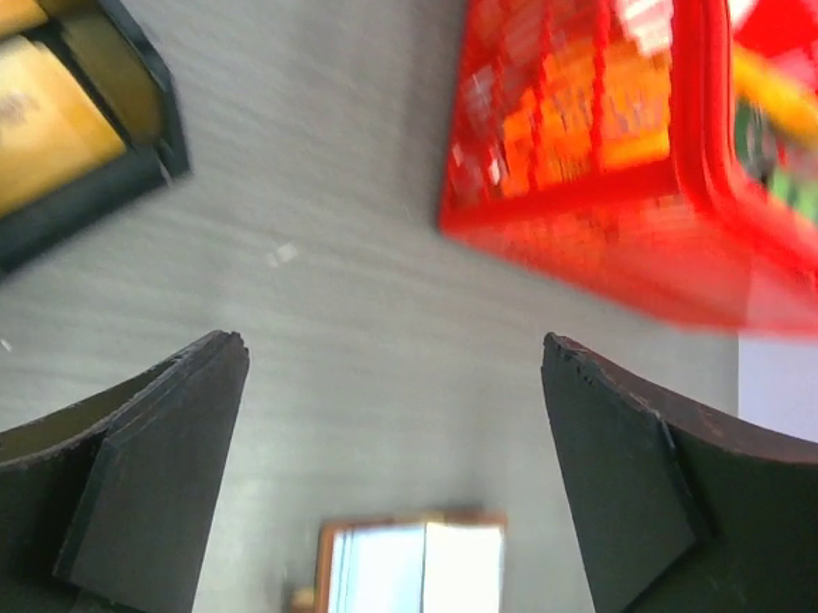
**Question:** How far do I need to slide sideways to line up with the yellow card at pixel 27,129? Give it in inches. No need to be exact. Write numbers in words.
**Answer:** left: seven inches

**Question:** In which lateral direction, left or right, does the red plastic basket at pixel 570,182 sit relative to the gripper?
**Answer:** right

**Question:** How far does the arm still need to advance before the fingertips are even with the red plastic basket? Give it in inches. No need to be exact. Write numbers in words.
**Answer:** seven inches

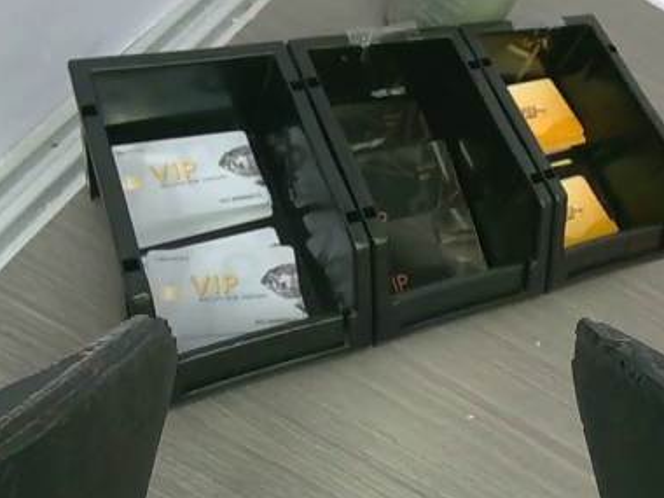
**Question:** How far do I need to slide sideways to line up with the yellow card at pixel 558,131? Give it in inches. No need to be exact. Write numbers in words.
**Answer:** right: five inches

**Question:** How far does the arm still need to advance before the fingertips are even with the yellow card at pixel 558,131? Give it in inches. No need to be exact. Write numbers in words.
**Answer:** twelve inches

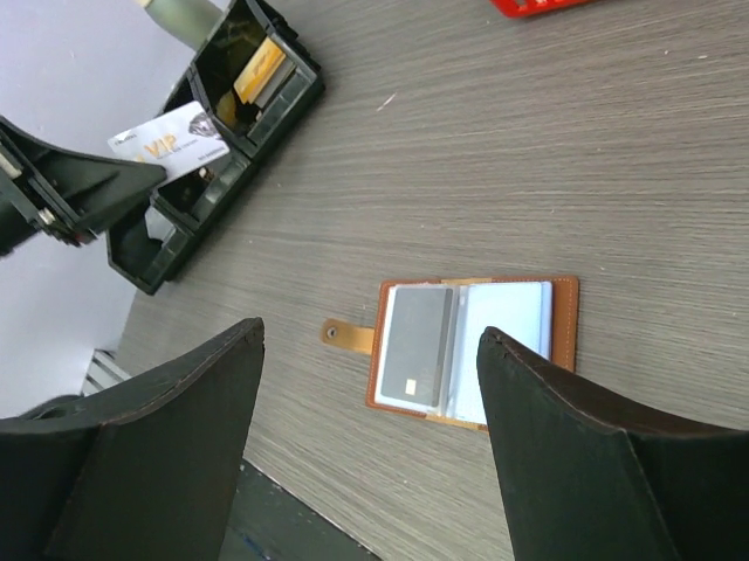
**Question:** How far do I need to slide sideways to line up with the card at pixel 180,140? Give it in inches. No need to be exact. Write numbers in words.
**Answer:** left: seven inches

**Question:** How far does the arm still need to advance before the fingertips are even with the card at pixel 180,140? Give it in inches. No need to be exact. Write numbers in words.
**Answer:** eleven inches

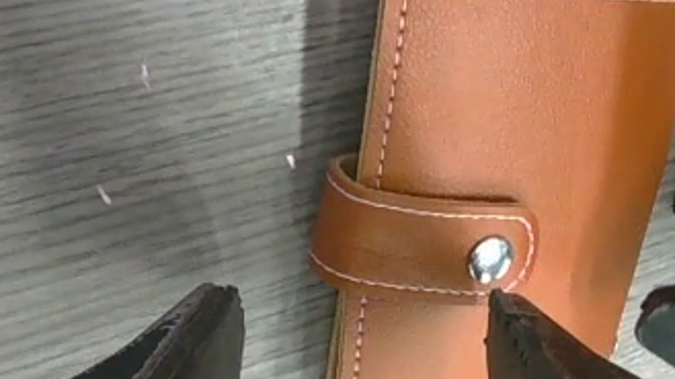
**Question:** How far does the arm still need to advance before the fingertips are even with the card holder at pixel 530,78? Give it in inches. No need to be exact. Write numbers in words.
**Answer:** one inch

